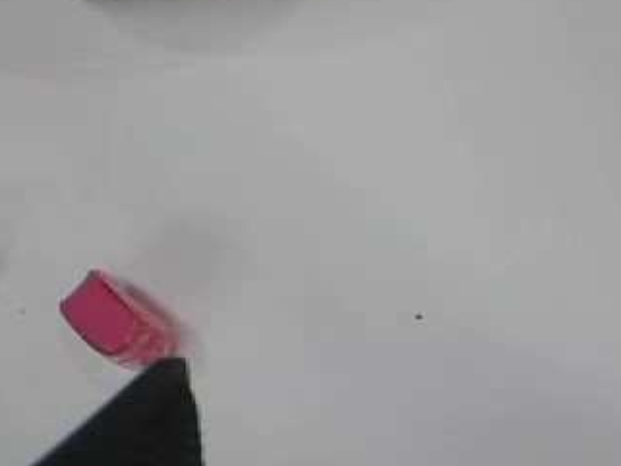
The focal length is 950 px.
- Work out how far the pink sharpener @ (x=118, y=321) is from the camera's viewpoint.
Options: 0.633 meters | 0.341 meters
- 0.341 meters
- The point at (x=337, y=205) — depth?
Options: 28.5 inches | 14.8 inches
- 14.8 inches
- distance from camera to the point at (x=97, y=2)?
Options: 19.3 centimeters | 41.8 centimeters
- 41.8 centimeters
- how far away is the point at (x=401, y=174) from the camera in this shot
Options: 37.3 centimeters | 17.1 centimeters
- 37.3 centimeters
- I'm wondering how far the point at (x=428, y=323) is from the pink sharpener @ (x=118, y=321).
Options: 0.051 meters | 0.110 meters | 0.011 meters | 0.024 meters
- 0.110 meters
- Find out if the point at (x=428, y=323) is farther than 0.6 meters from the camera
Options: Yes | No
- No
